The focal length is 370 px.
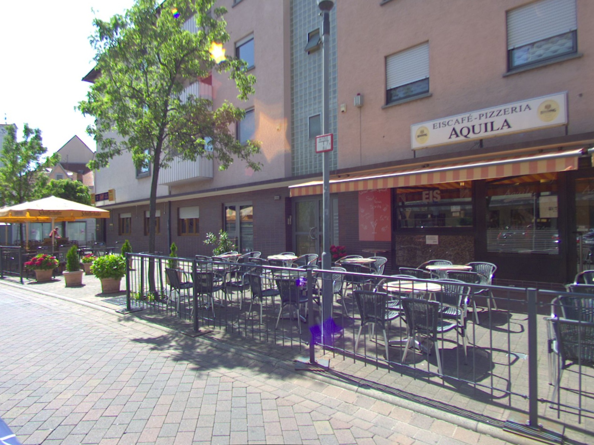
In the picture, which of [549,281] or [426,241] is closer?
[549,281]

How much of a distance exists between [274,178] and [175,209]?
23.5 feet

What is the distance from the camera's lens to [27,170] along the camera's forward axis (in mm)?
20368

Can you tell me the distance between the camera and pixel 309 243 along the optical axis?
13745 millimetres

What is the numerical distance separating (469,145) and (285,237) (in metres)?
6.29

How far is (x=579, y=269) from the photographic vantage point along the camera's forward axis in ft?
25.5

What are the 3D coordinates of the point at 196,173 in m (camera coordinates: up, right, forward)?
(2.00, -4.24, 15.26)

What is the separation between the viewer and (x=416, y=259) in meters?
9.66

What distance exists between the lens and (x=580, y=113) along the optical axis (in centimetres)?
748

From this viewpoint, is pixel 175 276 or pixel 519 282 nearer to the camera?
pixel 519 282

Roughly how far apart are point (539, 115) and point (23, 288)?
40.5 ft

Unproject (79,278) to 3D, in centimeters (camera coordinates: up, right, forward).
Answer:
(-143, -572, 938)

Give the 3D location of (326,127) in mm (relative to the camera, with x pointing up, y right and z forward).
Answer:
(1133, 356, 4552)

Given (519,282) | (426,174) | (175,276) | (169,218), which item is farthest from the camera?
(169,218)

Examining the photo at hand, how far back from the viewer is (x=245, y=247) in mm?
14355

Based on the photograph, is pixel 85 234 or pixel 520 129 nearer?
pixel 520 129

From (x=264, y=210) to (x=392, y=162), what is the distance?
5555 millimetres

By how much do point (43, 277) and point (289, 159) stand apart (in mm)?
8471

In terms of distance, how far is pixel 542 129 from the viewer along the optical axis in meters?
7.91

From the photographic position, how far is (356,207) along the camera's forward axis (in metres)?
10.9

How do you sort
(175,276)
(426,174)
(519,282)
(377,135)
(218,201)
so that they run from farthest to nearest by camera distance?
(218,201) > (377,135) > (175,276) > (519,282) > (426,174)

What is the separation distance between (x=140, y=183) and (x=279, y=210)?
11407 mm

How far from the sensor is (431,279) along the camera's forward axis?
9.28m
